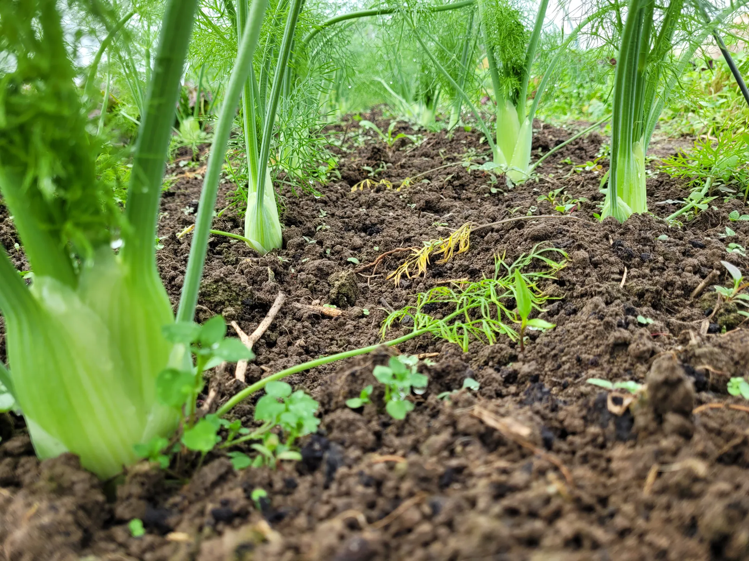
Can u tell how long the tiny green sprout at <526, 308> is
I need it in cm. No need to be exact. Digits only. 5
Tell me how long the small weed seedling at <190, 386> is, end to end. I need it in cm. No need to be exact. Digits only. 8
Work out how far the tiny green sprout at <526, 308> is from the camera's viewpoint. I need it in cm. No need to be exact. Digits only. 45
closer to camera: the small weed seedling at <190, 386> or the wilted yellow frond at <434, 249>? small weed seedling
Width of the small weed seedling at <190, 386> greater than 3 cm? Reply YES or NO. YES
